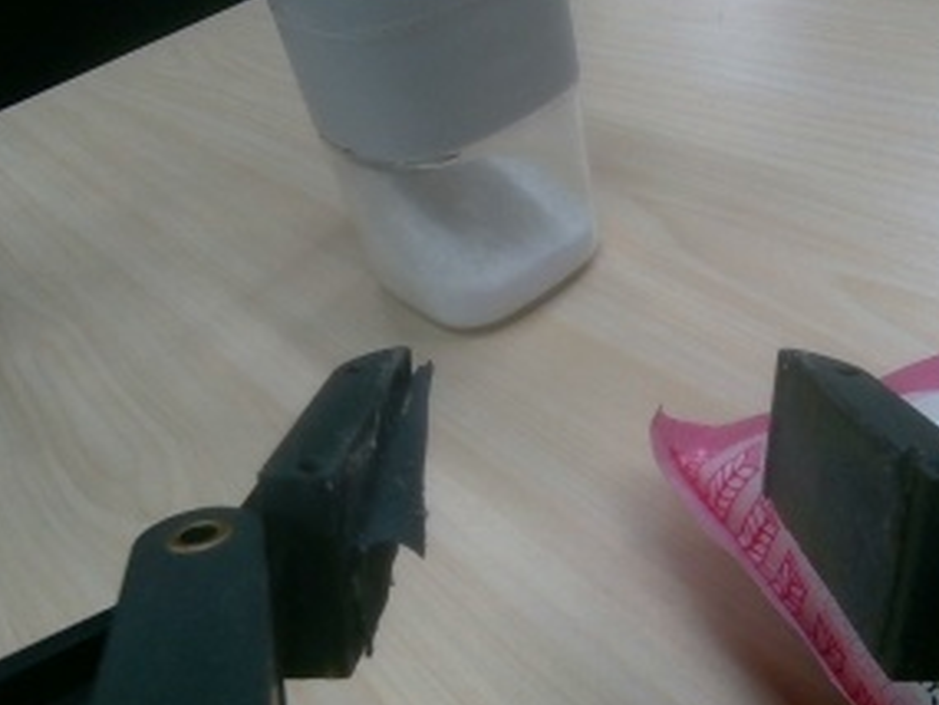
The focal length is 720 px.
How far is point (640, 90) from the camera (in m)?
0.349
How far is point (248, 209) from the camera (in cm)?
33.3
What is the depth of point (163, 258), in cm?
31.5
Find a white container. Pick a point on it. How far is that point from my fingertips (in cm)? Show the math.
Where the fingertips would meet: pixel (582, 391), depth ≈ 11.2 cm
White container: pixel (426, 37), depth ≈ 17.5 cm
Forward = object depth - fingertip depth = 17.5 - 11.2 = 6.3 cm
Right of the fingertips ≈ -3.3 cm
Down from the fingertips ≈ -8.3 cm
Total distance = √(forward² + right² + down²) = √(6.3² + (-3.3)² + (-8.3)²) = 10.9 cm
